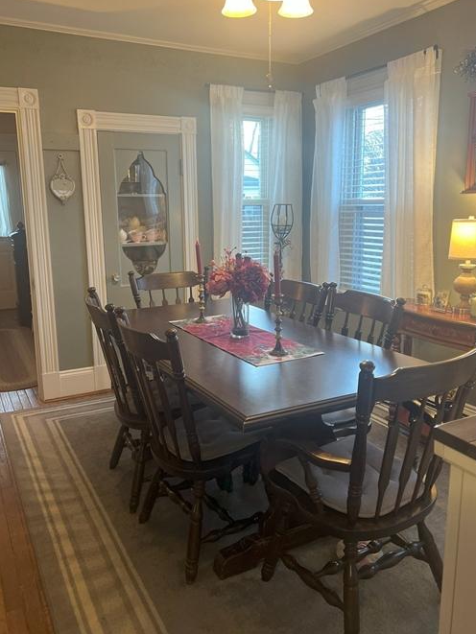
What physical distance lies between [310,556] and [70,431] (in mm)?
1897

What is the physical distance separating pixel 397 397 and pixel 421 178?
2406 millimetres

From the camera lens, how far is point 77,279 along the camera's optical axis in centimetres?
407

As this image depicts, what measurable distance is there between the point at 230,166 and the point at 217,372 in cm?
272

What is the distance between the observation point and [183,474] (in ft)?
6.89

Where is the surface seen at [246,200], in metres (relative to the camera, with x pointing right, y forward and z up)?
(0.07, 4.65, 1.01)

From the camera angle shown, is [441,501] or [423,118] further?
[423,118]

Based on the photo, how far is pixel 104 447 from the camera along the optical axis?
3285 millimetres

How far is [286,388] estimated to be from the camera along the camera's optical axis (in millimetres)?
1910

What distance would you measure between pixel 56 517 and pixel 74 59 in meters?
3.06

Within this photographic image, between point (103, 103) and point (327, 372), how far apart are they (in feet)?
9.56

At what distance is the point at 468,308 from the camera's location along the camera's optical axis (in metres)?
3.08

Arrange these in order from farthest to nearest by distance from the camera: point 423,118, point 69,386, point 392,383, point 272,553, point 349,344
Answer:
point 69,386, point 423,118, point 349,344, point 272,553, point 392,383

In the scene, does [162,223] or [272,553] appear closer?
[272,553]

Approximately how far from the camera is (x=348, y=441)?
2.17 metres

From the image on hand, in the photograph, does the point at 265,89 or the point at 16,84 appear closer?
the point at 16,84

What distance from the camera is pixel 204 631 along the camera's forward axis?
1873 millimetres

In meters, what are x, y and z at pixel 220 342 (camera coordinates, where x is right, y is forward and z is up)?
(-0.08, 2.54, -0.12)

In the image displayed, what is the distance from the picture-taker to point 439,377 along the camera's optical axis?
156cm

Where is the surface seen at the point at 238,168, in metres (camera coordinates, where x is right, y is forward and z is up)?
(0.00, 4.42, 1.23)

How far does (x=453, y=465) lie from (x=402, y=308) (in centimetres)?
145

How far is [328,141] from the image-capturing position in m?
4.29

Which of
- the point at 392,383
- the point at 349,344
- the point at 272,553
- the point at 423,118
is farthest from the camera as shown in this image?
the point at 423,118
